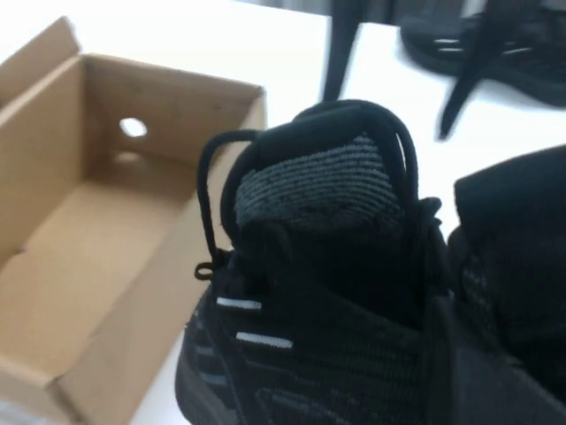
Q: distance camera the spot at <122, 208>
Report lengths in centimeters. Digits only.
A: 58
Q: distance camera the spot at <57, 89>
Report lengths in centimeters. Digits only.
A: 54
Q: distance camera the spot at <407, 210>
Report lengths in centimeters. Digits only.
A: 15
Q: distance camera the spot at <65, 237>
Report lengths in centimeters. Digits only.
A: 56
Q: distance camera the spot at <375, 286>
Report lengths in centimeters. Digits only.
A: 15
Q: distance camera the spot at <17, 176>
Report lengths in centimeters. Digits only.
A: 52
